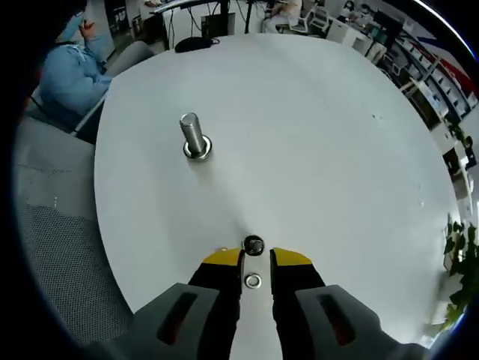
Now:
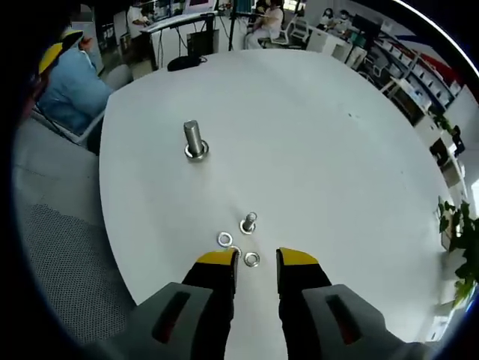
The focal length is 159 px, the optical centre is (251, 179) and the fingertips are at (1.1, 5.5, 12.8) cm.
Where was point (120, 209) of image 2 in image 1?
[114, 210]
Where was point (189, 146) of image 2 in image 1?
[189, 144]
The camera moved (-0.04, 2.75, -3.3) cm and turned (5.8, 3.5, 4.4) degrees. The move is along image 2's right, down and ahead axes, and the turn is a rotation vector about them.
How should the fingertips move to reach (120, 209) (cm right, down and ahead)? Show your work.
In image 1: (114, 210)
Lens distortion: too large to triangulate
Estimated depth ≈ 17.8 cm
Right of the camera ≈ -20.3 cm
Down from the camera ≈ 4.7 cm
Offset = (right, down, depth) - fingertips = (-20.3, 4.7, 17.8) - (1.1, 5.5, 12.8) = (-21.4, -0.8, 5.0) cm
Would the fingertips close on that exact spot? no
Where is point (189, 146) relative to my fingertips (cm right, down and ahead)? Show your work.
In image 1: (189, 144)
Lens distortion: small
Without the rotation = (189, 144) rotated by (-5.8, -3.5, -4.4) degrees = (177, 165)
Shift in y = 165 - 146 = 19 px
Pixels from centre = 165 - 179 = -14 px
Depth = (focal length * move down - pixels from centre * move ahead) / shift = (159 * 2.75 - (-14) * (-3.3)) / 19 = (437.25 - 46.2) / 19 = 391.05 / 19 = 20.6 cm
Right of the camera ≈ -8.6 cm
Down from the camera ≈ -4.5 cm
Offset = (right, down, depth) - fingertips = (-8.6, -4.5, 20.6) - (1.1, 5.5, 12.8) = (-9.7, -10.0, 7.8) cm
Would the fingertips close on that exact spot? no
